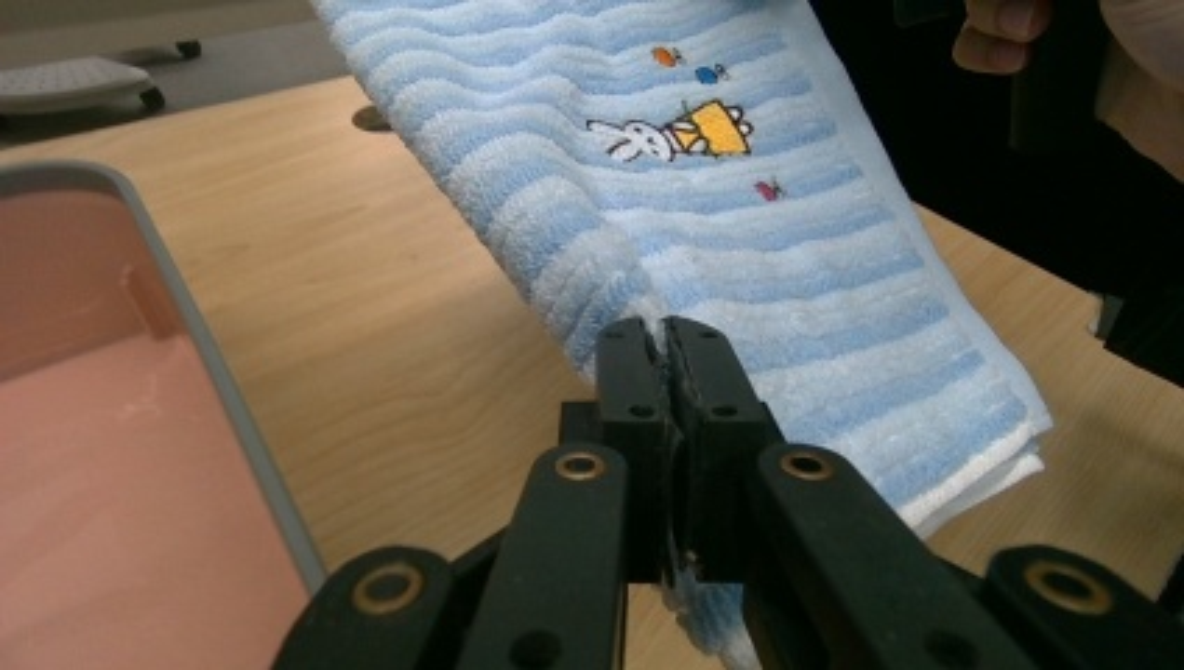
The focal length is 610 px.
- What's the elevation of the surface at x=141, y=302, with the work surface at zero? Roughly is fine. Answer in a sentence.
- Measured up from the work surface, the surface at x=141, y=302 is at 29 millimetres.
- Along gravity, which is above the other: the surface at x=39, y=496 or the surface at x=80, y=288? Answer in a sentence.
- The one that's higher is the surface at x=80, y=288.
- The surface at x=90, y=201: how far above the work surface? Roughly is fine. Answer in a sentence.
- The surface at x=90, y=201 is 76 millimetres above the work surface.
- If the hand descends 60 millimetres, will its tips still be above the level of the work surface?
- yes
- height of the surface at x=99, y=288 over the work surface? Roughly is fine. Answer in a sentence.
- Relative to the work surface, the height of the surface at x=99, y=288 is 36 millimetres.
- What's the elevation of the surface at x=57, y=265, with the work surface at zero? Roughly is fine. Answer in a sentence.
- Relative to the work surface, the height of the surface at x=57, y=265 is 51 millimetres.
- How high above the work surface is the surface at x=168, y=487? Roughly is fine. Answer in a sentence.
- The surface at x=168, y=487 is 0 millimetres above the work surface.
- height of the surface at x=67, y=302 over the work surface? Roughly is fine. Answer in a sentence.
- Measured up from the work surface, the surface at x=67, y=302 is at 33 millimetres.
